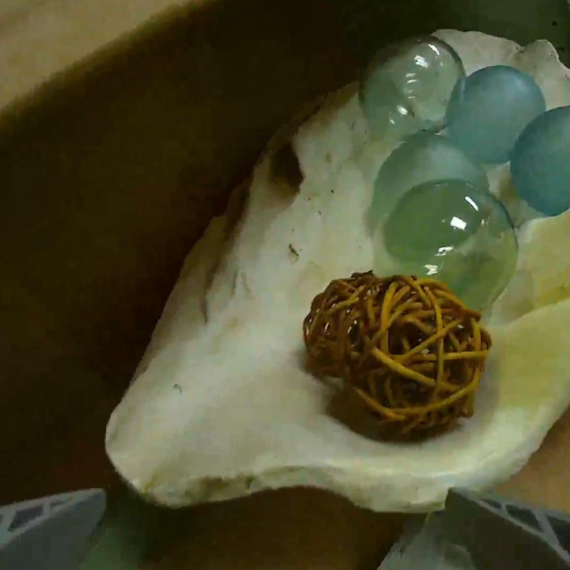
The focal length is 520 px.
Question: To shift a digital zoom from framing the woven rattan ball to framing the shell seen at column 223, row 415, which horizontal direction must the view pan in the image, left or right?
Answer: left

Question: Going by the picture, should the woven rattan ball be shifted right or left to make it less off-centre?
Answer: left

